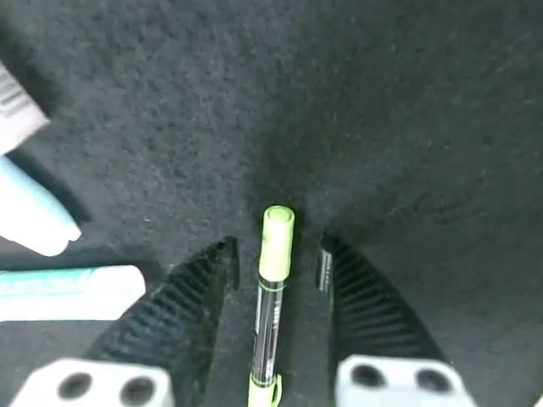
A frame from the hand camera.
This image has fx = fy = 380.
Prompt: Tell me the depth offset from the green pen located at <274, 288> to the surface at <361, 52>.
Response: -4.2 cm.

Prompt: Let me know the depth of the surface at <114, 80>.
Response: 10.1 cm.

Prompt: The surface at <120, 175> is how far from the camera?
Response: 12.0 cm.

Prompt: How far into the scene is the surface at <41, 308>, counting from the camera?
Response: 15.1 cm.

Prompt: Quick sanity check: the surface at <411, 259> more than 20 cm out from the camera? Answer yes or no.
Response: No.

